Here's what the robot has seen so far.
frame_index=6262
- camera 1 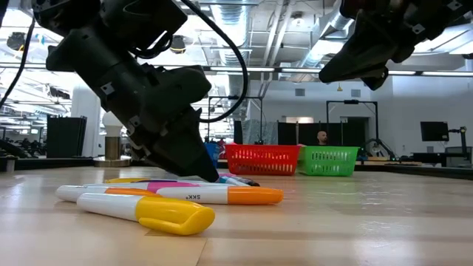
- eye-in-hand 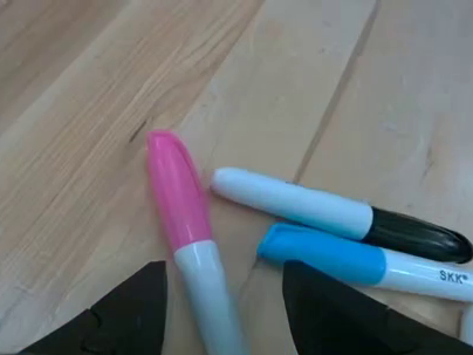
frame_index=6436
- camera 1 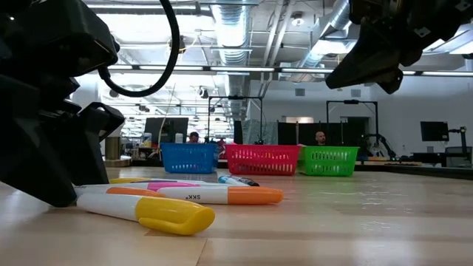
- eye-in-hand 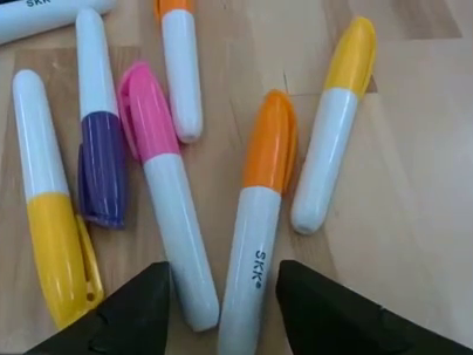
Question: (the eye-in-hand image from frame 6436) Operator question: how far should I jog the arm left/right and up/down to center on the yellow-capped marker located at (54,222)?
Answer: Move 4.8 cm to the left and 1.8 cm up.

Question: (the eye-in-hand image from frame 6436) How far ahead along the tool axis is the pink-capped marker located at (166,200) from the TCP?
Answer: About 0.8 cm, forward only.

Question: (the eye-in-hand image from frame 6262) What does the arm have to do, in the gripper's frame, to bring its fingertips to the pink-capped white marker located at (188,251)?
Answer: To get to the pink-capped white marker located at (188,251): 1.1 cm to the left, 1.4 cm up and 0.9 cm back.

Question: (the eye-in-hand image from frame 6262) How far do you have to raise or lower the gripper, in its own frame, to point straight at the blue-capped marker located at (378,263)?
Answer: That's 0.8 cm up, gripper frame.

